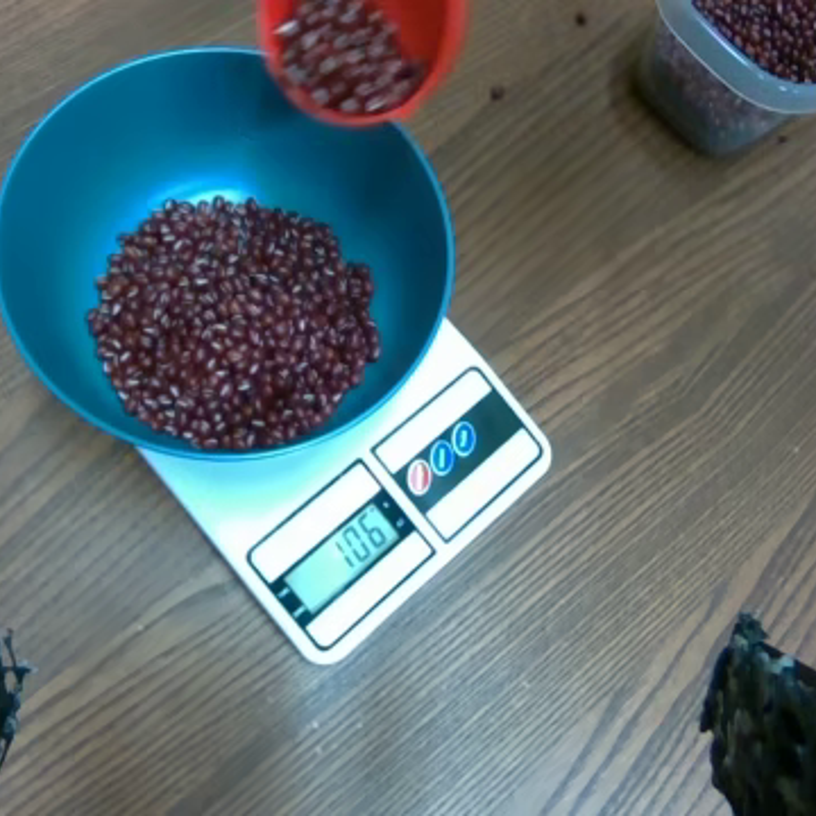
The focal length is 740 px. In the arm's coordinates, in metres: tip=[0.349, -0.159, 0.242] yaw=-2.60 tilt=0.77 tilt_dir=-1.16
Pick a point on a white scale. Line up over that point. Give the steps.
White scale: at (336, 522)
Spot straight below the gripper: (293, 653)
Offset right in the picture ≈ 0.016 m
Offset up in the picture ≈ 0.056 m
Picture right, in the arm's axes = (cos(yaw), sin(yaw)) = (cos(-2.60), sin(-2.60)) = (-0.857, -0.516)
Picture up, in the arm's axes = (-sin(yaw), cos(yaw)) = (0.516, -0.857)
Move = offset right × picture right + offset up × picture up = 0.016 × (-0.857, -0.516) + 0.056 × (0.516, -0.857) = (0.015, -0.056) m
New position = tip + move = (0.349, -0.159) + (0.015, -0.056) = (0.364, -0.215) m
Distance to move = √(0.015² + (-0.056)²) = 0.058 m
Lined up before moving (within 0.02 m)? 0.058 ≥ 0.02, so no
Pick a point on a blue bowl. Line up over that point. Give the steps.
Blue bowl: at (180, 128)
Spot straight below the gripper: (293, 653)
Offset right in the picture ≈ -0.060 m
Offset up in the picture ≈ 0.216 m
Picture right, in the arm's axes = (cos(yaw), sin(yaw)) = (cos(-2.60), sin(-2.60)) = (-0.857, -0.516)
Picture up, in the arm's axes = (-sin(yaw), cos(yaw)) = (0.516, -0.857)
Move = offset right × picture right + offset up × picture up = -0.060 × (-0.857, -0.516) + 0.216 × (0.516, -0.857) = (0.163, -0.154) m
New position = tip + move = (0.349, -0.159) + (0.163, -0.154) = (0.512, -0.313) m
Distance to move = √(0.163² + (-0.154)²) = 0.224 m
Lined up before moving (within 0.02 m)? 0.224 ≥ 0.02, so no
